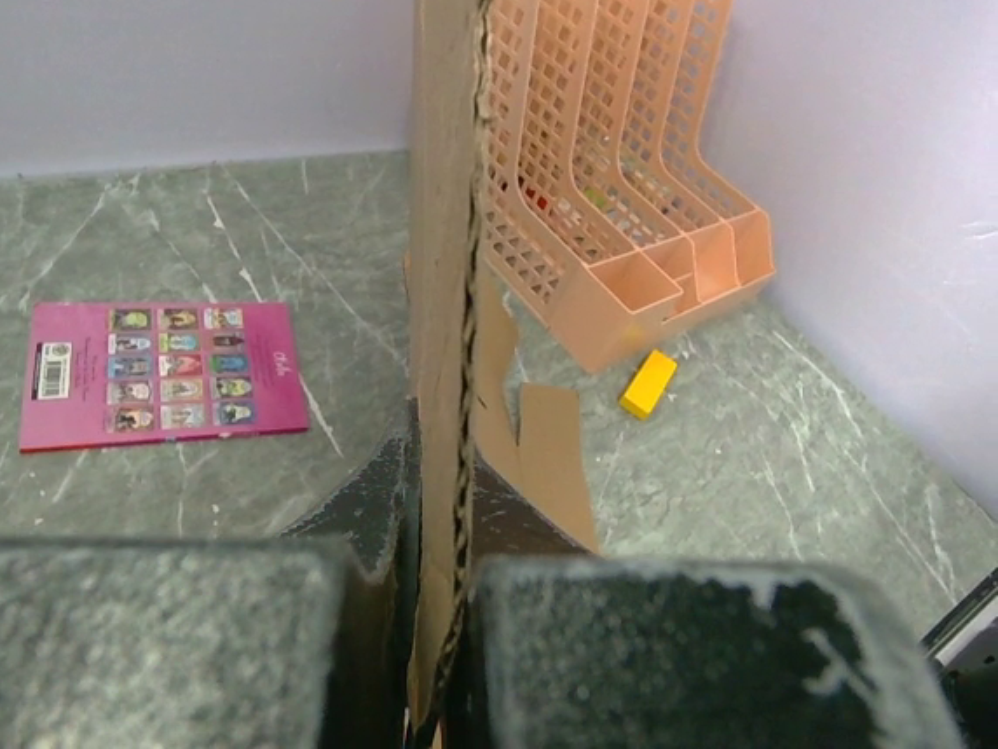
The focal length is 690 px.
Prompt: What does the pink printed card @ [119, 374] measure lengthwise in inches?
Response: 7.7 inches

Prompt: Give the depth of the yellow block @ [646, 386] relative to the camera. I need it in inches.
Response: 25.8 inches

Prompt: Quick one: depth of the pink printed card @ [119, 374] in inches?
Response: 20.2 inches

